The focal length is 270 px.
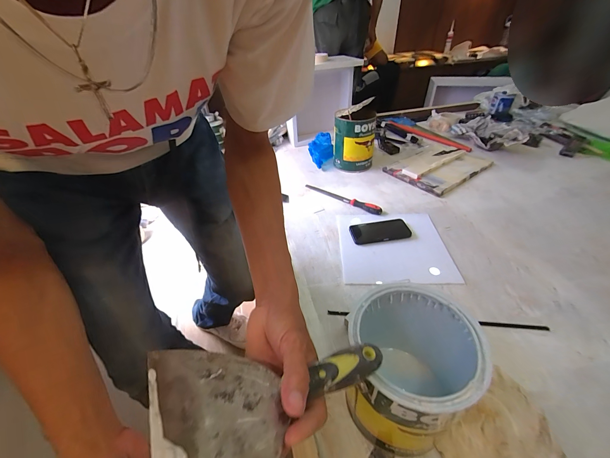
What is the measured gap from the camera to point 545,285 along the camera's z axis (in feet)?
2.120

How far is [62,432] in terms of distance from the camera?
0.262m

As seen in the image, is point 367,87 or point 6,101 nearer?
point 6,101

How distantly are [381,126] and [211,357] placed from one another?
4.826 feet

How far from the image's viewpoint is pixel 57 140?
0.255m

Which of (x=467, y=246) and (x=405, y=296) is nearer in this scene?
(x=405, y=296)

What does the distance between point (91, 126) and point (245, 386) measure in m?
0.275

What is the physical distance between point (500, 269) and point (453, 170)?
0.512 metres

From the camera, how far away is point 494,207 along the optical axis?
903mm

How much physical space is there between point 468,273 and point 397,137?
2.954 feet

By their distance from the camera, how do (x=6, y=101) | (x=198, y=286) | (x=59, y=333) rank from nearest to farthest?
(x=6, y=101)
(x=59, y=333)
(x=198, y=286)

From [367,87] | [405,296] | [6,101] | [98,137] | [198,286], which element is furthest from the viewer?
[367,87]

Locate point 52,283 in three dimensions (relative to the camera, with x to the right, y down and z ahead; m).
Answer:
(-0.301, 0.065, 0.323)

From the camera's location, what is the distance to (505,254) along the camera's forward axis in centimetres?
70.9

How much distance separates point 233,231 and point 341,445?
41.1cm

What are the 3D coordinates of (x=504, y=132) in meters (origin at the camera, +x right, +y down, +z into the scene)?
(0.872, -0.421, 1.180)

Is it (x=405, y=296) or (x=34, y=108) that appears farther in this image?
(x=405, y=296)

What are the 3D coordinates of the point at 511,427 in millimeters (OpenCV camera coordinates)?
(323, 309, 422)

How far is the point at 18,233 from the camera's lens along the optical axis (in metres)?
0.316

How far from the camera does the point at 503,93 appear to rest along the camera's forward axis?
158.6 cm

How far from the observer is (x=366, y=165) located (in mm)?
1104

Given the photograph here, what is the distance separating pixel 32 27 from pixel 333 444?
0.563m

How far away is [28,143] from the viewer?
24.7 centimetres
